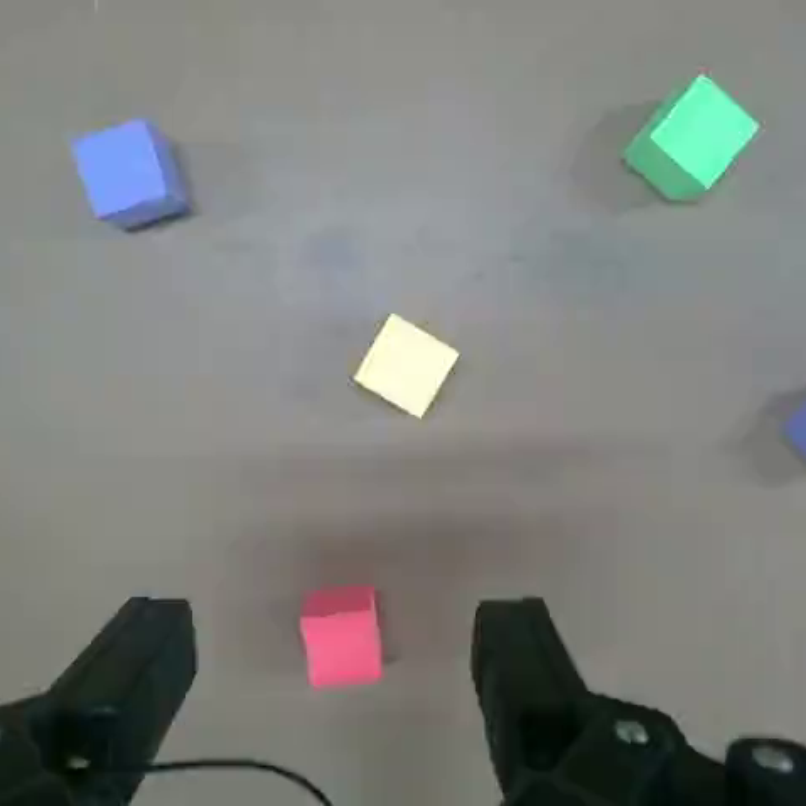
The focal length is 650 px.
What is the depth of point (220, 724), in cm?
60.2
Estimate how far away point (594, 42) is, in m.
0.537
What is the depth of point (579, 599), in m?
0.594
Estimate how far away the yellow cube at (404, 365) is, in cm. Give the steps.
Physical size ≈ 6.1 cm
Edge pixels: (371, 345), (439, 386)
Size in the image = √((439 − 371)² + (386 − 345)²) = 79 px
Depth = focal length × physical size / size in the image = 650 × 6.1 / 79 = 50.2 cm
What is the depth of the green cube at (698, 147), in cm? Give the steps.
Physical size ≈ 6.9 cm
Edge pixels: (657, 112), (725, 169)
Size in the image = √((725 − 657)² + (169 − 112)²) = 89 px
Depth = focal length × physical size / size in the image = 650 × 6.9 / 89 = 50.4 cm
